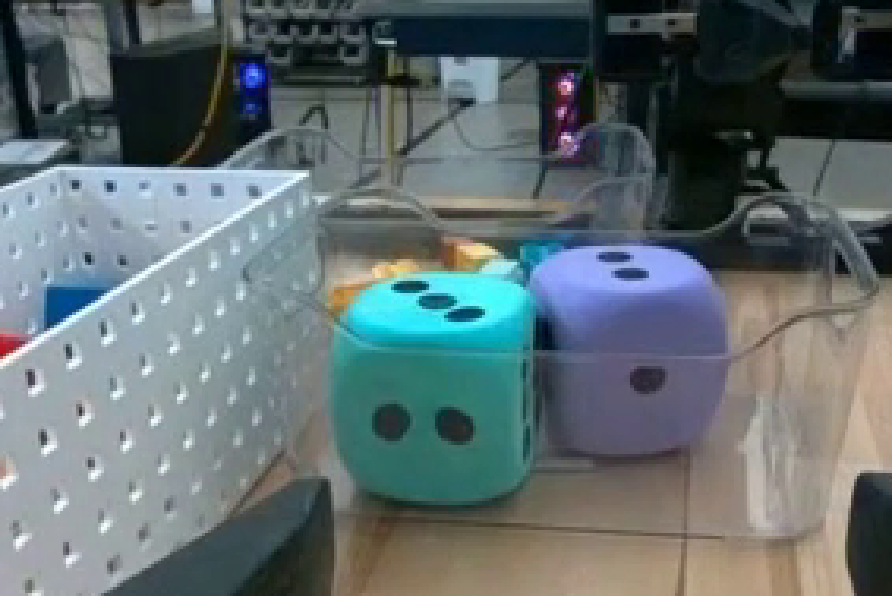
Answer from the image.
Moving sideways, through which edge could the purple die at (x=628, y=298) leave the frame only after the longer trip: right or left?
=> left
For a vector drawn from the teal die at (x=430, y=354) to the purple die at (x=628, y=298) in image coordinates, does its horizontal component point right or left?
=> right
